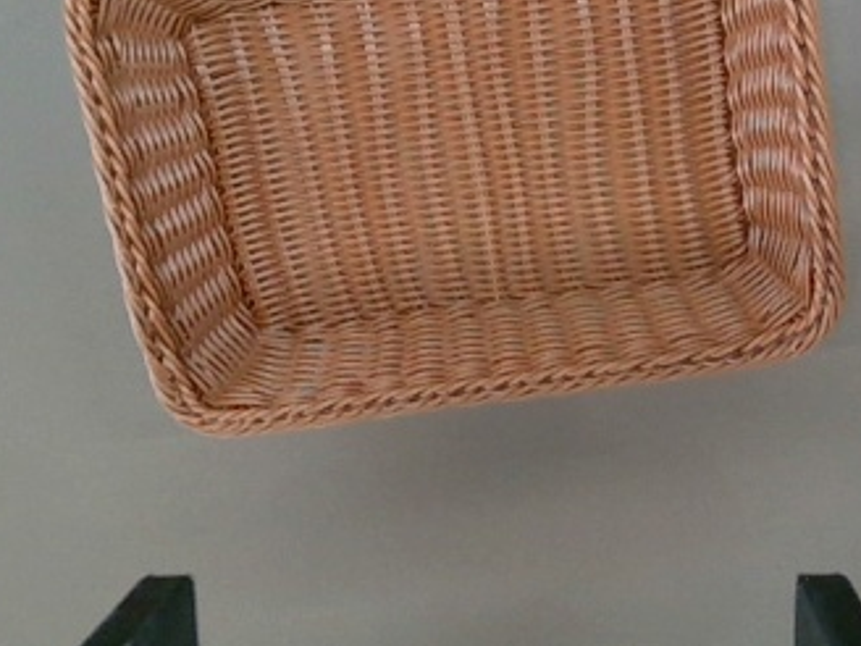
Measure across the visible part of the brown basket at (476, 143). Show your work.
Physical size ≈ 33.9 cm
Edges: (106, 199), (822, 92)
Size in the image = sqrt((822 - 106)^2 + (199 - 92)^2) = 724 px
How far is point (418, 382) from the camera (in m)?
0.50
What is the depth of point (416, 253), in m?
0.54
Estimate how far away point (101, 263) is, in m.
0.54
